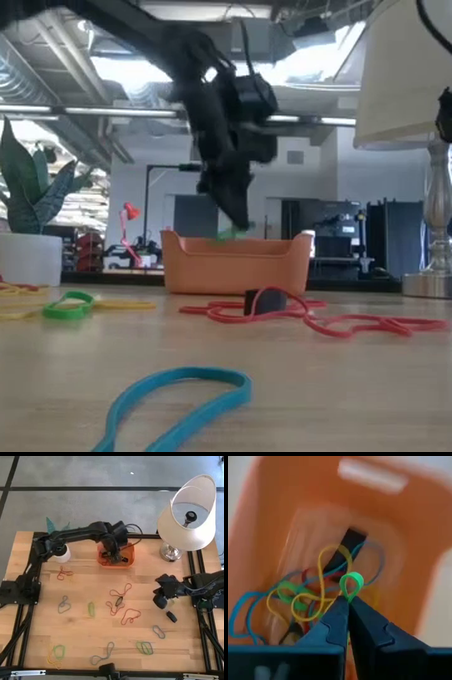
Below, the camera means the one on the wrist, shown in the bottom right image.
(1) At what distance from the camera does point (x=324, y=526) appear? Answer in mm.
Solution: 195 mm
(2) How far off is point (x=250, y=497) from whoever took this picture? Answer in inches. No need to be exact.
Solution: 5 in
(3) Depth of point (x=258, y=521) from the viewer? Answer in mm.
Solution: 140 mm
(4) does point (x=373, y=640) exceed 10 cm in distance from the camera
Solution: no
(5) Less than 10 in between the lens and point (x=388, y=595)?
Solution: yes
